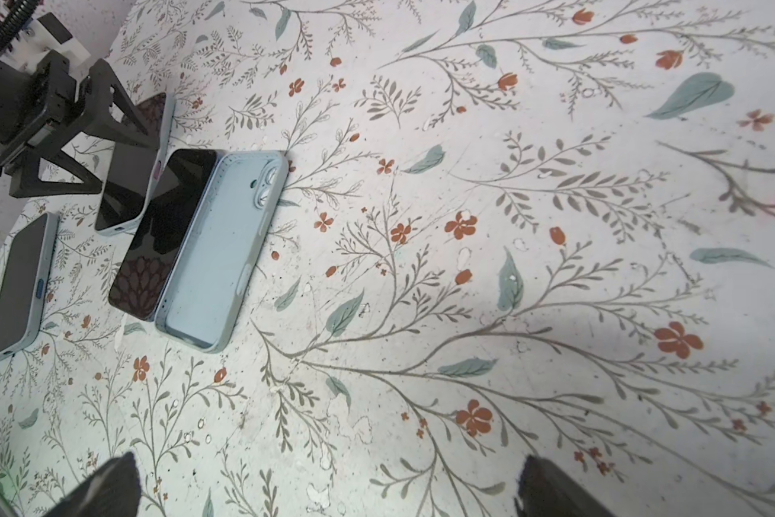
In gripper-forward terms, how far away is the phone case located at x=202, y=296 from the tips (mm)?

197

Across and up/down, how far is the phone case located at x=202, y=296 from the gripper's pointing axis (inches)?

left: 3.8, down: 3.0

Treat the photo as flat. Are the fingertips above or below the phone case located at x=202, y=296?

below

